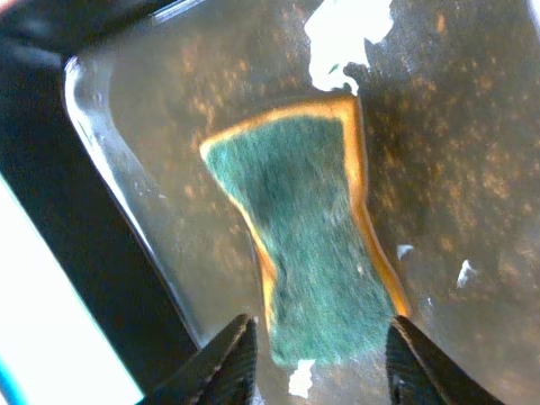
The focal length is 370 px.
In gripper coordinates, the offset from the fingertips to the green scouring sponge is 11 millimeters left, 33 millimeters up and 44 millimeters forward.
